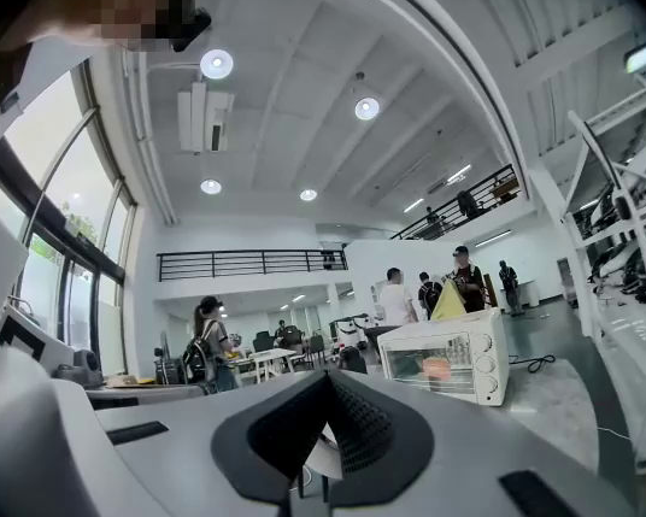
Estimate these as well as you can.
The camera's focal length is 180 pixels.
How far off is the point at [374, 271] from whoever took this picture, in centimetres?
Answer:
The distance from the camera to the point at [374, 271] is 522.2 cm.
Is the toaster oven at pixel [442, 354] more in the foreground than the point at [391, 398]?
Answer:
No.
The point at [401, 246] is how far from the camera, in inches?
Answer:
In camera coordinates, the point at [401, 246] has a depth of 179.7 in.
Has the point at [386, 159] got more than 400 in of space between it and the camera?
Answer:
No.
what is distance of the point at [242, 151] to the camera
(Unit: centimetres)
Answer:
The range from the camera to the point at [242, 151] is 437.1 cm.
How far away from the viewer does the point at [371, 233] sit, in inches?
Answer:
In camera coordinates, the point at [371, 233] has a depth of 288.7 in.
